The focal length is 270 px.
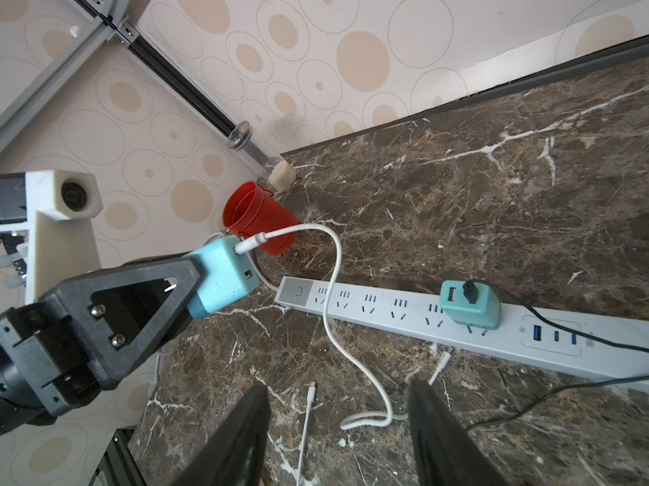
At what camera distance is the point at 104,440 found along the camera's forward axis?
629 mm

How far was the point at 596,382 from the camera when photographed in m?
0.210

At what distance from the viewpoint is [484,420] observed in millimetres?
246

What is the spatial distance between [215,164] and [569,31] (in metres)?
0.779

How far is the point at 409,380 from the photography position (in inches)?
11.88

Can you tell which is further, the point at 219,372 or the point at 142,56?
the point at 142,56

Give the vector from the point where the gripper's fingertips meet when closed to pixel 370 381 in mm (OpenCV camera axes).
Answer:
(51, 107, 234)

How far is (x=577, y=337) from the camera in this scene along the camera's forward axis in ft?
0.680

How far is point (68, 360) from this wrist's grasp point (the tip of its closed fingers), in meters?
0.173

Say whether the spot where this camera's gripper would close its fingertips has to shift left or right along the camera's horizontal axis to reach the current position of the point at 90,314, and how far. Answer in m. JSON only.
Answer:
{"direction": "left", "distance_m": 0.148}

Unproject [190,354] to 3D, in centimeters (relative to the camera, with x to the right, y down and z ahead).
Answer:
(-28.5, 22.2, 60.0)

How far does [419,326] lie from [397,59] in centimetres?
43.7

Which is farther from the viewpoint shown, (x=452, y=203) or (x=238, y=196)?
(x=238, y=196)

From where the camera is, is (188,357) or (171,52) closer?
(188,357)

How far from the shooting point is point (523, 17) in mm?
368

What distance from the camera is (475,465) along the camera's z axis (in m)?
0.059

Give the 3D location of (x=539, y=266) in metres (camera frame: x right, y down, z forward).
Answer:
(0.225, 0.023, 0.272)

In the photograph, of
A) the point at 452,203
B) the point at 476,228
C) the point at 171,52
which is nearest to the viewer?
the point at 476,228

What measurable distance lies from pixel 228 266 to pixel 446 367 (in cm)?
24.4

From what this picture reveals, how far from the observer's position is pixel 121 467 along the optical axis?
563mm

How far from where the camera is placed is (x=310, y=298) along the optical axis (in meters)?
0.410

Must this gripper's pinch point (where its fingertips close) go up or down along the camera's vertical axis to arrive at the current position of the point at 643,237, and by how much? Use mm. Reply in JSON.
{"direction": "up", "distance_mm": 54}

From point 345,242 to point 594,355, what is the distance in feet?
1.064

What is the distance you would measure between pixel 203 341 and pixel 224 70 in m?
0.570

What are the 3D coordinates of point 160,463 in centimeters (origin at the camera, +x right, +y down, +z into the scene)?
(-29.1, 36.7, 50.3)

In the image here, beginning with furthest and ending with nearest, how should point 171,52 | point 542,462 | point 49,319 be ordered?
point 171,52, point 542,462, point 49,319

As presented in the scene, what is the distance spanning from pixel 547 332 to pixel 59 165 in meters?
0.820
